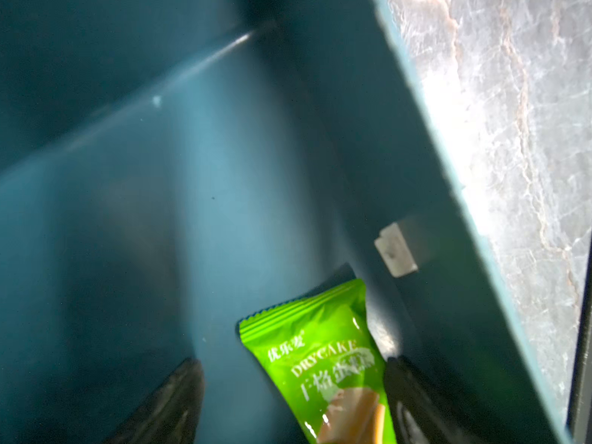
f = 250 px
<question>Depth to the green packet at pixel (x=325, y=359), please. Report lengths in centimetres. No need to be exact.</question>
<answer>About 11 centimetres</answer>
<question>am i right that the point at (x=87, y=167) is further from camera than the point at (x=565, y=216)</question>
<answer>No</answer>
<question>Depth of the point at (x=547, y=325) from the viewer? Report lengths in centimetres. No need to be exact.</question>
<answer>About 18 centimetres</answer>
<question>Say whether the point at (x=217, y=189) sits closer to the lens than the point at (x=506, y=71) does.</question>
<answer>Yes</answer>
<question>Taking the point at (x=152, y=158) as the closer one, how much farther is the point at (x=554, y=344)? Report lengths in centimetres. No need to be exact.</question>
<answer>About 7 centimetres</answer>
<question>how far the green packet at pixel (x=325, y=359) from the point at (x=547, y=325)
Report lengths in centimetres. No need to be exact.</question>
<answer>About 18 centimetres</answer>
